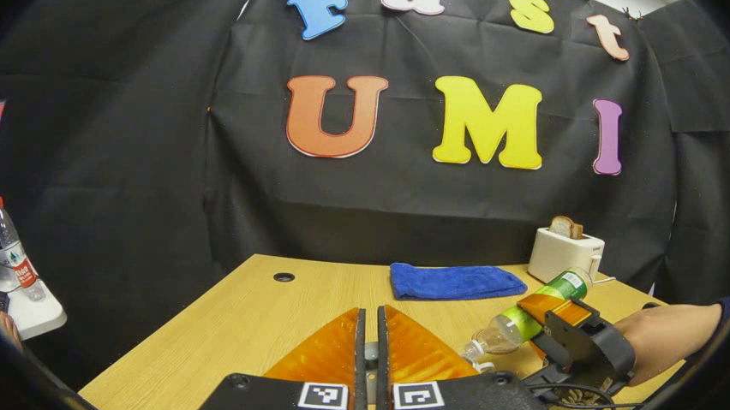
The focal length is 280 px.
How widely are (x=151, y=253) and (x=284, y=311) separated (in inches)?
18.35

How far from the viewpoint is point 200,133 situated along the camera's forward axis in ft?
2.40

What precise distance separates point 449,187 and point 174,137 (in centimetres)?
82.2

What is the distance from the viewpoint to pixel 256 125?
2.536 feet

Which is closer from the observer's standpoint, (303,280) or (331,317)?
(331,317)

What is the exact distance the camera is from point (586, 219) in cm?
67.7

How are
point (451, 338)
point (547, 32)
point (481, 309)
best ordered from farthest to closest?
1. point (547, 32)
2. point (481, 309)
3. point (451, 338)

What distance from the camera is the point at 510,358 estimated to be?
331mm

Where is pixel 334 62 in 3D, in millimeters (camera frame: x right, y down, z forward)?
(-100, -521, 772)

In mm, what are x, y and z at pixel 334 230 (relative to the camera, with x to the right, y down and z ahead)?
(-87, 84, 777)

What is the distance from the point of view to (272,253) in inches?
32.35

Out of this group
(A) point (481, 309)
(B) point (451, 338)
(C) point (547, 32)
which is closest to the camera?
(B) point (451, 338)

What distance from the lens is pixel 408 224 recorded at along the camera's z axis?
74.9 centimetres

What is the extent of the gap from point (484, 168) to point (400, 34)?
566 mm

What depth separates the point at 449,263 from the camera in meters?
0.76

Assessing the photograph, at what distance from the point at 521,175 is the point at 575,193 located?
21.3 cm

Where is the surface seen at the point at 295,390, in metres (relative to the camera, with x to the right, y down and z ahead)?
(-0.022, 0.065, 0.064)

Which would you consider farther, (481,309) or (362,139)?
(362,139)

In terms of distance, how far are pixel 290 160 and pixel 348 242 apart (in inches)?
12.63

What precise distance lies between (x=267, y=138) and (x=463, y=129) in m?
0.58

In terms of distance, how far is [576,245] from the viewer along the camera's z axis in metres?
0.50

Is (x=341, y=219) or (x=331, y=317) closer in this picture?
(x=331, y=317)

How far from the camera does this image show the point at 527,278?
2.128ft
